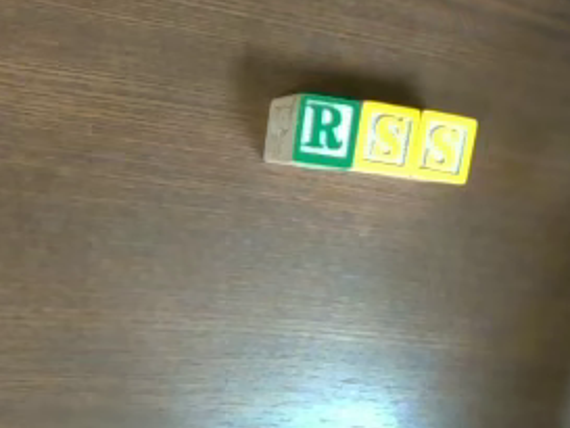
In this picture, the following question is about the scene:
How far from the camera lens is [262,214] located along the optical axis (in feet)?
1.09

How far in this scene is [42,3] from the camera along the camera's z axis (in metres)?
0.28

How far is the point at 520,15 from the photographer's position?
385 mm

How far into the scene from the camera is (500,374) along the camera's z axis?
40.4 cm

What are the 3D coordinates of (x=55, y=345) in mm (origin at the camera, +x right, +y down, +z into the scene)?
(-105, 60, 296)

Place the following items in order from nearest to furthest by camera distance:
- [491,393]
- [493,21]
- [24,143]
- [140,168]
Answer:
[24,143]
[140,168]
[493,21]
[491,393]

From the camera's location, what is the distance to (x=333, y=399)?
0.36 meters

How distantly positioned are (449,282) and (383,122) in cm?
10.9

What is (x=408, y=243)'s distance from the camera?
1.213ft

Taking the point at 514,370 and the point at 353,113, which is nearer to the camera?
the point at 353,113

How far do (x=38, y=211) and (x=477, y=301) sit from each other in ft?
0.79

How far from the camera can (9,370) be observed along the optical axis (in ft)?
0.94

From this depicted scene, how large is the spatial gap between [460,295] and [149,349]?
6.85 inches

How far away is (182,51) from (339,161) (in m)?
0.09

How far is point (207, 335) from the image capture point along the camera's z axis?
327 mm

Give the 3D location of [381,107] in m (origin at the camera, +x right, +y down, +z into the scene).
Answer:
(0.041, -0.047, 0.320)

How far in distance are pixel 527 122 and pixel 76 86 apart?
23.9cm

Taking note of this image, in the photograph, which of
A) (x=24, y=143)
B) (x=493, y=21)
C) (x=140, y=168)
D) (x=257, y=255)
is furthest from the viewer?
(x=493, y=21)

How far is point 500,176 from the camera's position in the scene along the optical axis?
15.32 inches

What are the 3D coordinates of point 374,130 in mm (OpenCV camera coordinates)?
(38, -37, 319)

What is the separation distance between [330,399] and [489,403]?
10.1 centimetres

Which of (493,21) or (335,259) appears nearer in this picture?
(335,259)

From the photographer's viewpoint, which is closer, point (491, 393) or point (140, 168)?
point (140, 168)
